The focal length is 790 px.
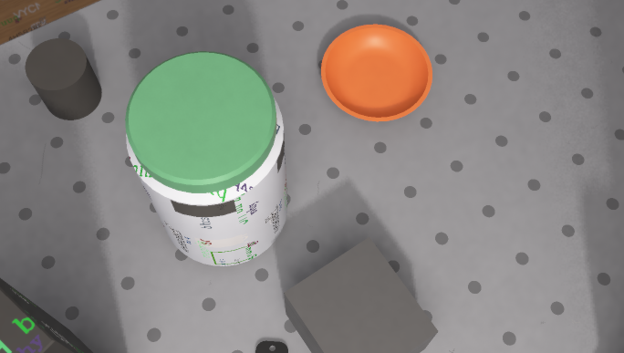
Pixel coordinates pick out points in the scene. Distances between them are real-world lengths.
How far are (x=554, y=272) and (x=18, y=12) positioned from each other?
119.3cm

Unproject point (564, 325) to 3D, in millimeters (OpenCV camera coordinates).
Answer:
(158, 93, 491)

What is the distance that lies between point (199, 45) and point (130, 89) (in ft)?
0.19

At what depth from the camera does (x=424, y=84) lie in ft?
1.77

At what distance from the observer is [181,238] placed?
1.521ft

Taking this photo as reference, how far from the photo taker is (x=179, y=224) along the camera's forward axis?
43.5cm

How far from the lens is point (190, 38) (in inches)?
22.40

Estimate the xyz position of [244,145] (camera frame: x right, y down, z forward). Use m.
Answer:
(-0.033, -0.015, 0.386)

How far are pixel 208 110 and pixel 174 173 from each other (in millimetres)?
37

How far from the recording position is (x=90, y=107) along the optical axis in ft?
1.77

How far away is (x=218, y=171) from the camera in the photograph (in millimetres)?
381

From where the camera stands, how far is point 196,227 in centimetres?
43.0

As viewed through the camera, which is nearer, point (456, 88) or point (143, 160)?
point (143, 160)

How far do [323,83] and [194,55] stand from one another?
14.9 cm

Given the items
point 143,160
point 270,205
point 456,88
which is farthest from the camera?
point 456,88

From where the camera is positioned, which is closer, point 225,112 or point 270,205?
point 225,112

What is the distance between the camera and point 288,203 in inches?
20.50
